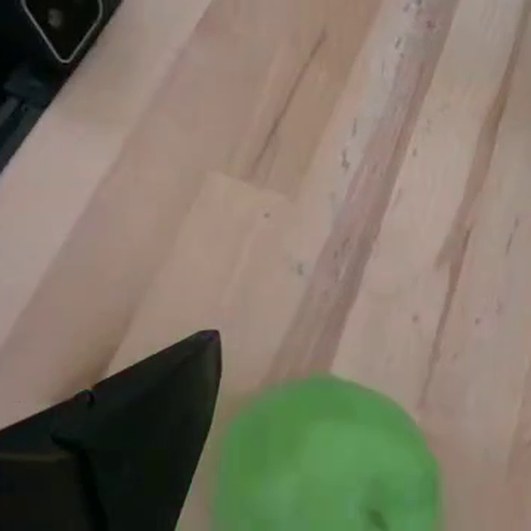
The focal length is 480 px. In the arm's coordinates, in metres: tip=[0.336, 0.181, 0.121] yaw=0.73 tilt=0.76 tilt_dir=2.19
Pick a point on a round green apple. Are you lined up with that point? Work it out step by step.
Round green apple: pixel (326, 453)
Where the gripper would land if it went straight down: (334, 407)
Offset right in the picture ≈ -0.003 m
Offset up in the picture ≈ -0.020 m
Picture right, in the arm's axes = (cos(yaw), sin(yaw)) = (cos(0.73), sin(0.73)) = (0.745, 0.667)
Picture up, in the arm's axes = (-sin(yaw), cos(yaw)) = (-0.667, 0.745)
Move = offset right × picture right + offset up × picture up = -0.003 × (0.745, 0.667) + (-0.020) × (-0.667, 0.745) = (0.011, -0.017) m
Goal = tip + move = (0.336, 0.181) + (0.011, -0.017) = (0.347, 0.164) m
Distance to move = √(0.011² + (-0.017)²) = 0.02025 m
Lined up (within 0.02 m)? 0.02025 ≥ 0.02, so no
